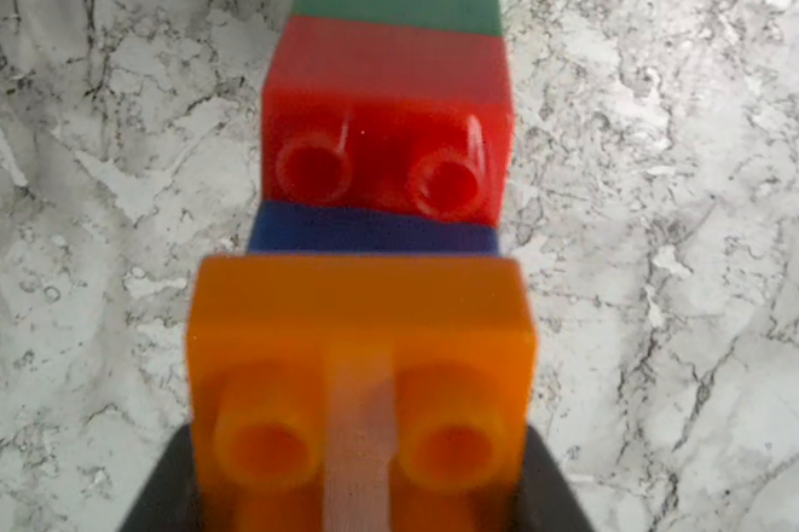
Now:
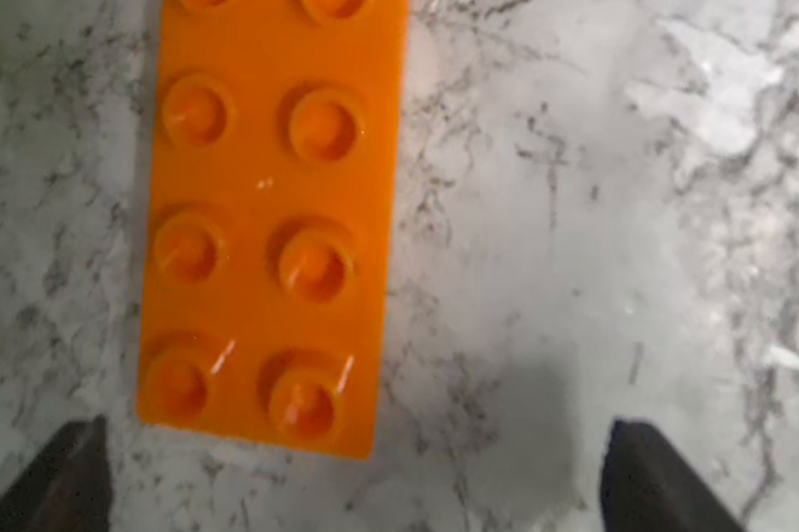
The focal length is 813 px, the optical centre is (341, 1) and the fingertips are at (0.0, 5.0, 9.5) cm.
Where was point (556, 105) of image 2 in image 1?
out of view
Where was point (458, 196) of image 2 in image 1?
[787, 17]
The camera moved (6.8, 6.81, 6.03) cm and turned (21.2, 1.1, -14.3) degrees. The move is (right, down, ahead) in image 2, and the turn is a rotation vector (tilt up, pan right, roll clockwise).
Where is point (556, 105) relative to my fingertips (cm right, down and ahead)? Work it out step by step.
Same point in image 1: out of view, so can't triangulate
Depth by eye ≈ 10.2 cm
Right of the camera = (x - centre x) · depth / focal length = (556 - 341) · 10.2 / 813 = 2.7 cm
Down from the camera = (y - centre y) · depth / focal length = (105 - 1) · 10.2 / 813 = 1.3 cm
Offset = (right, down, depth) - fingertips = (2.7, 1.3, 10.2) - (0.0, 5.0, 9.5) = (2.7, -3.7, 0.7) cm
Is that point where the fingertips would close? no
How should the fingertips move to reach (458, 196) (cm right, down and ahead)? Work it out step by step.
Same point in image 1: (787, 17)
Lens distortion: small
Corrected for the turn = (787, 17) rotated by (-21.2, -1.1, 14.3) degrees = (754, 454)
Shift in x = 754 - 458 = 296 px
Pixels from centre = 754 - 341 = 413 px
Depth = (focal length · move right - pixels from centre · move ahead) / shift = (813 · 6.8 - 413 · 6.03) / 296 = (5528.4 - 2490.39) / 296 = 3038.01 / 296 = 10.3 cm
Right of the camera ≈ 1.5 cm
Down from the camera ≈ 2.3 cm
Offset = (right, down, depth) - fingertips = (1.5, 2.3, 10.3) - (0.0, 5.0, 9.5) = (1.5, -2.7, 0.8) cm
Is that point where the fingertips would close? no
